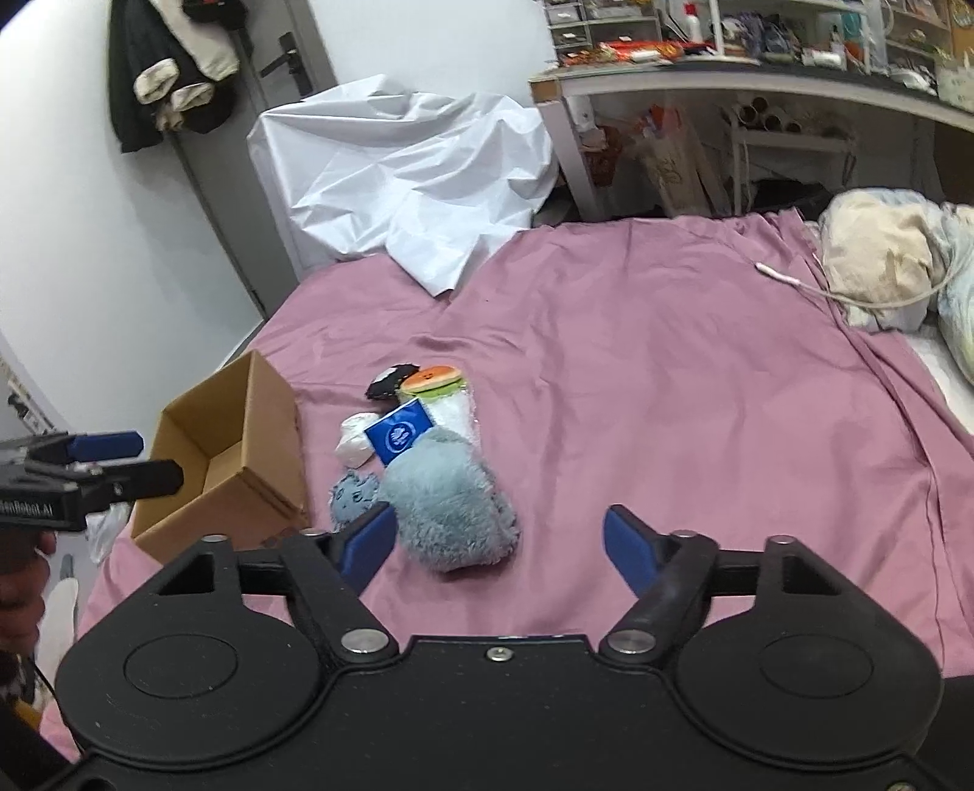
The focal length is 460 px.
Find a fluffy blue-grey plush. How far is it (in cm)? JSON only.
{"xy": [455, 520], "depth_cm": 25.3}
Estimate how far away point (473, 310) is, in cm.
53.1
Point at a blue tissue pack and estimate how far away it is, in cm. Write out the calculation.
Pixel: (394, 435)
Opposite edges: (374, 448), (427, 414)
Size in the image = √((427 - 374)² + (448 - 414)²) = 63 px
Real size ≈ 4.9 cm
Distance = focal length · real size / size in the image = 460 · 4.9 / 63 = 35.8 cm
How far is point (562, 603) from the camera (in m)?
0.256
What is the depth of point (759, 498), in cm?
26.6
